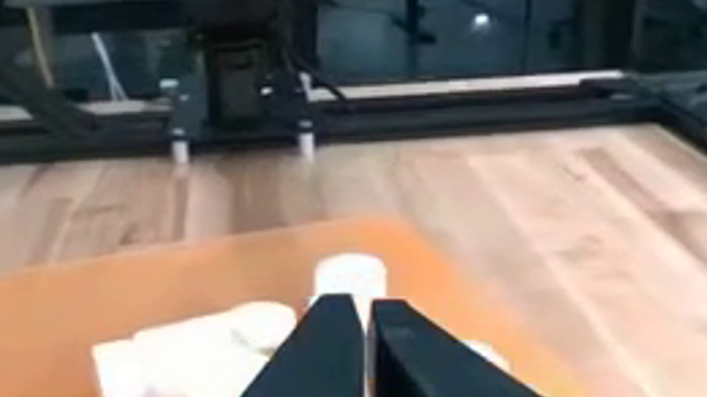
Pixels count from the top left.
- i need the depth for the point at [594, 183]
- approx. 67.0 centimetres
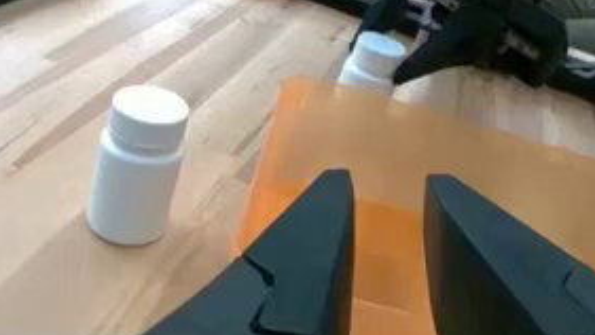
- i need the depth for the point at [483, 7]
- approx. 46.8 centimetres
